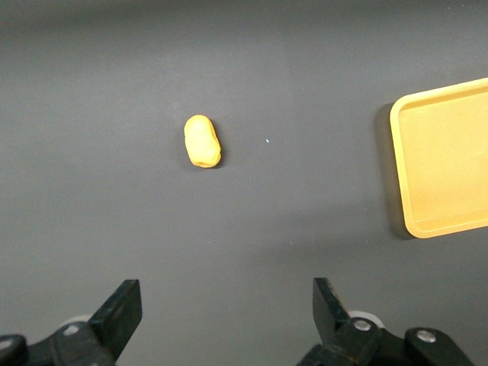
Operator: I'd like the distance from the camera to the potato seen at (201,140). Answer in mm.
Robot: Somewhere near 505 millimetres.
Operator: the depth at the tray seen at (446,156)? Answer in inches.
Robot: Looks like 21.4 inches.
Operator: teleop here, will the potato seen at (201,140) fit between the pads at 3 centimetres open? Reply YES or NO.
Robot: NO
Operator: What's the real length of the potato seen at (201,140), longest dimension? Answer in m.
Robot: 0.094 metres, roughly.
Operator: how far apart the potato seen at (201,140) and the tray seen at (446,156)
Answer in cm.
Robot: Somewhere around 45.0 centimetres.
